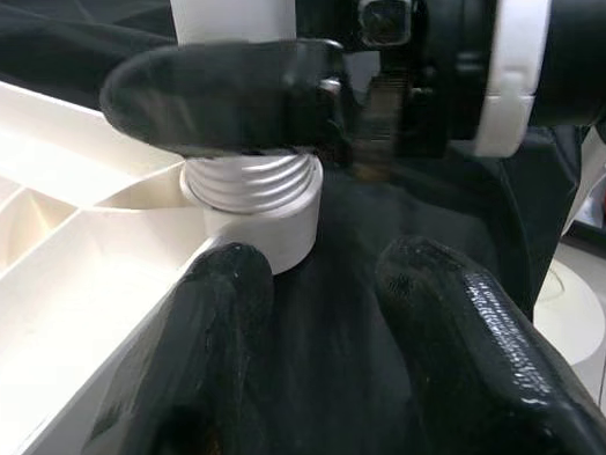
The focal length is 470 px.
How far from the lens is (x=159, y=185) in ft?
0.555

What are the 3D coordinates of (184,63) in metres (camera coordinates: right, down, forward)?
(-0.025, -0.034, 0.098)

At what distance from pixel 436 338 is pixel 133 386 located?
0.143 ft

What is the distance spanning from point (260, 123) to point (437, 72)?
0.136ft

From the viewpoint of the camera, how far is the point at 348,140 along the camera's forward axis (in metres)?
0.104

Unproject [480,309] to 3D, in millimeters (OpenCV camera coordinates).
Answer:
(25, 12, 66)

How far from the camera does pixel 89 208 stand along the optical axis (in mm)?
156

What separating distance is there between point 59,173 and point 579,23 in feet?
0.644

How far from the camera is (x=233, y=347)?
0.068 m

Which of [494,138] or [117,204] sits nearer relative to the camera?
[494,138]

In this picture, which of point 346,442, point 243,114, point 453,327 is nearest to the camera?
point 453,327

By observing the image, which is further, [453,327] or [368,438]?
[368,438]

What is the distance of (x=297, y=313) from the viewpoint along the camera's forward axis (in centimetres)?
17.4

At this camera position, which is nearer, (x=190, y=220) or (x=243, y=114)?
(x=243, y=114)

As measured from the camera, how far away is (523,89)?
0.104 meters

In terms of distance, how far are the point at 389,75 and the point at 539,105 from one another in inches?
1.35

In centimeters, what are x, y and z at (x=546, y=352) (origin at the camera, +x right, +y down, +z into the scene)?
(3.2, 1.6, 6.2)

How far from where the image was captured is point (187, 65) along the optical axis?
9.7 centimetres

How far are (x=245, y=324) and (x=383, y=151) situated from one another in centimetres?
5.1

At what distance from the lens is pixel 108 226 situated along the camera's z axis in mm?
161

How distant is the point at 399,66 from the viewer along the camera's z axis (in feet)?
0.351

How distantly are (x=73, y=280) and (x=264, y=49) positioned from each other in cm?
11.0

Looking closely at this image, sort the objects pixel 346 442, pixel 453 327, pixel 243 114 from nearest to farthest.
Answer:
pixel 453 327, pixel 243 114, pixel 346 442
